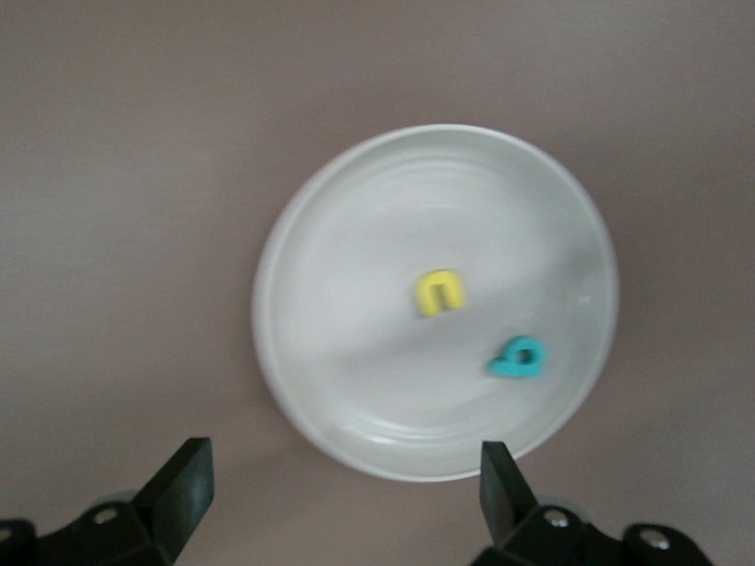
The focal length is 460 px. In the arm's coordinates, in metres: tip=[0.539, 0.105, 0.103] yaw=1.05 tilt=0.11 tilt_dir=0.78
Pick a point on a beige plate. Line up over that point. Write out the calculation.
Beige plate: at (342, 389)
Where the gripper would land: (341, 362)
Gap right in the picture ~ 0.000 m
Gap up in the picture ~ -0.016 m
Picture right, in the arm's axes = (cos(yaw), sin(yaw)) = (cos(1.05), sin(1.05)) = (0.498, 0.867)
Picture up, in the arm's axes = (-sin(yaw), cos(yaw)) = (-0.867, 0.498)
Move = gap right * picture right + gap up * picture up = 0.000 * (0.498, 0.867) + (-0.016) * (-0.867, 0.498) = (0.014, -0.008) m
New position = tip + move = (0.539, 0.105) + (0.014, -0.008) = (0.553, 0.097) m
Length of the move = sqrt(0.014**2 + (-0.008)**2) = 0.016 m
Lined up to begin with (within 0.02 m)? 0.016 < 0.02, so yes
